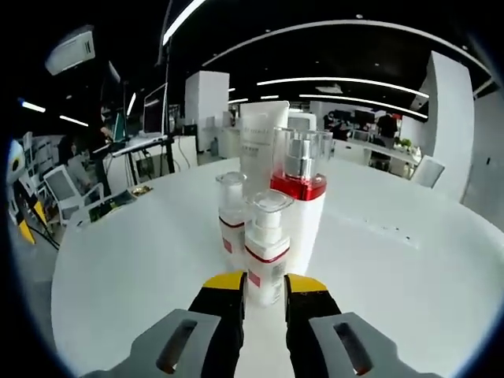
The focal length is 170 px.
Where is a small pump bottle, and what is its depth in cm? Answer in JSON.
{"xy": [266, 239], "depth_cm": 10.7}
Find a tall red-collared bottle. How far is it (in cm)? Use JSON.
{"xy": [300, 151], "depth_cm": 10.7}
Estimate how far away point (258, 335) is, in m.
0.117
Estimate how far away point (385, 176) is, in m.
0.607
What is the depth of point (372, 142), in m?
2.802
